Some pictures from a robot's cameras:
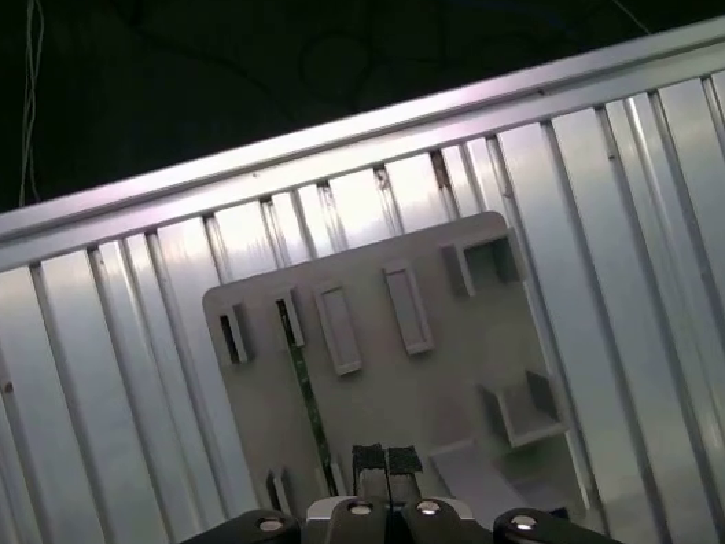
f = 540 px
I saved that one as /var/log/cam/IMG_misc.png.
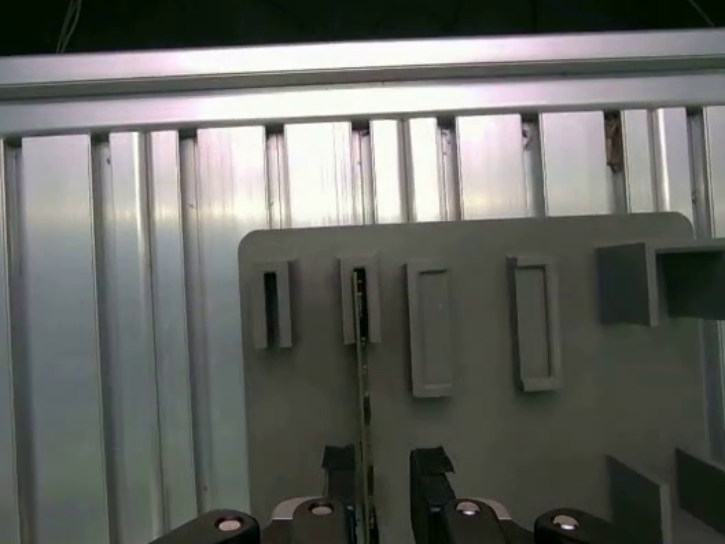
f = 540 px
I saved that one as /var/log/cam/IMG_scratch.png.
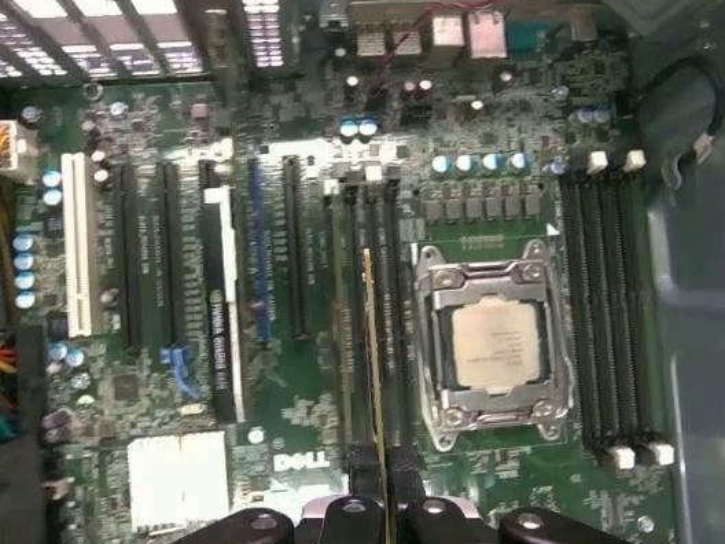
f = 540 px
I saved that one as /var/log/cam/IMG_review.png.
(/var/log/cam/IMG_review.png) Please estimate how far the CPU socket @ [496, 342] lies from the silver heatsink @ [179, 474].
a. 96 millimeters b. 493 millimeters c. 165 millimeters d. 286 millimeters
c.
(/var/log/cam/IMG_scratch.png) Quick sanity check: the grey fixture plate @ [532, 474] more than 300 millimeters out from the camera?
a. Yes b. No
b.
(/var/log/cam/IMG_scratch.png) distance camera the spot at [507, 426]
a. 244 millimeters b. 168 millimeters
a.
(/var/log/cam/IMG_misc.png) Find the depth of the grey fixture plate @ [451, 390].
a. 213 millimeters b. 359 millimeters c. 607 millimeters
b.
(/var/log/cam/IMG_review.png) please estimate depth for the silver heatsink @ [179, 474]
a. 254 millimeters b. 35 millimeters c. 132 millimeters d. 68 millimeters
a.
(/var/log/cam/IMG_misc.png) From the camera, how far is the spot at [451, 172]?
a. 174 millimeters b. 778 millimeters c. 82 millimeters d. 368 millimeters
d.
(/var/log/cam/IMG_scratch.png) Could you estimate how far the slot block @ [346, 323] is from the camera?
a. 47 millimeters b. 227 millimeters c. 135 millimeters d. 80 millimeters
b.
